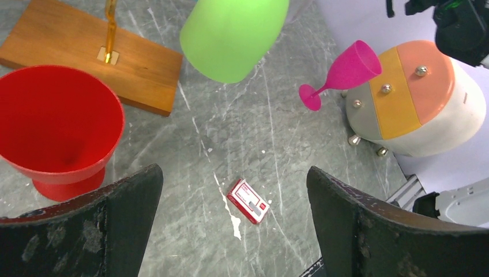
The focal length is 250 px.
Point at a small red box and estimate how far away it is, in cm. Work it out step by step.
Location: (243, 196)
Edges: (234, 186), (264, 217)
Apparent size = √((264 - 234)² + (217 - 186)²) = 43 px
Real size ≈ 7.1 cm
Depth = focal length × real size / apparent size = 250 × 7.1 / 43 = 41.3 cm
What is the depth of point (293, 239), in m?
0.44
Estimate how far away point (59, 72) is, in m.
0.18
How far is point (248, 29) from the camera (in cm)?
20.3
